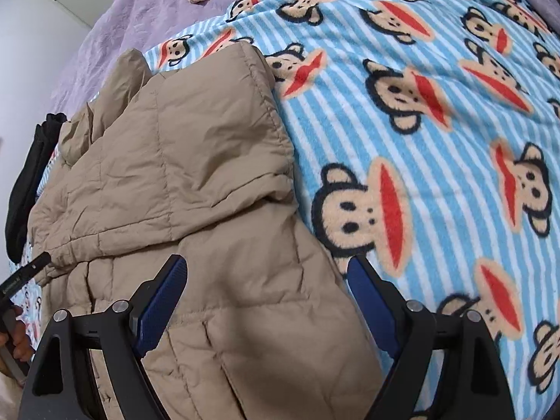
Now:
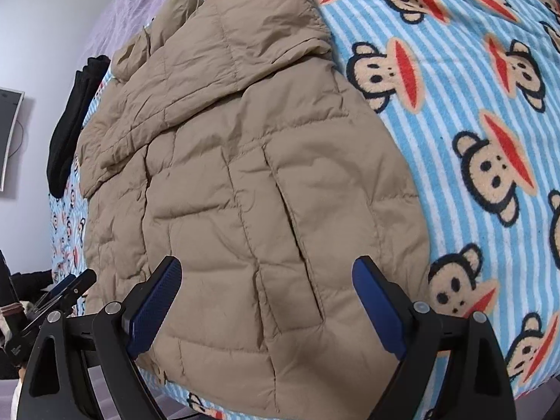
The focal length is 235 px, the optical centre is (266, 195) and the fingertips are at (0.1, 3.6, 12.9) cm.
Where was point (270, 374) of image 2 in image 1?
out of view
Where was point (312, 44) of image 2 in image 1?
[266, 185]
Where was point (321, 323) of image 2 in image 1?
out of view
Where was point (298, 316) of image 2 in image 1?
out of view
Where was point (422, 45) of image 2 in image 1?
[416, 170]
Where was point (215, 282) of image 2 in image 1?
out of view
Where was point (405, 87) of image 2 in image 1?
[388, 240]
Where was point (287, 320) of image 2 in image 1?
out of view
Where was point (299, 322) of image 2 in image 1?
out of view
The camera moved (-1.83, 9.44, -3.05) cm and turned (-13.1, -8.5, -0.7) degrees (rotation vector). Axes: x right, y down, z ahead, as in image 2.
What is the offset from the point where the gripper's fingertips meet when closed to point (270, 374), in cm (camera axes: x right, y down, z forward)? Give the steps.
Match in image 1: out of view, so can't triangulate
Depth ≈ 14.9 cm
Right of the camera ≈ 0.3 cm
Down from the camera ≈ 14.5 cm
Offset = (right, down, depth) - fingertips = (0.3, 14.5, 14.9) - (0.1, 3.6, 12.9) = (0.2, 10.9, 2.0) cm
Between the fingers? no
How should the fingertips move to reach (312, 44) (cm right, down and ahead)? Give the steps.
Match in image 1: (266, 185)
Lens distortion: too large to triangulate
Depth ≈ 17.2 cm
Right of the camera ≈ 4.0 cm
Down from the camera ≈ -13.3 cm
Offset = (right, down, depth) - fingertips = (4.0, -13.3, 17.2) - (0.1, 3.6, 12.9) = (3.9, -16.9, 4.3) cm
Between the fingers? no
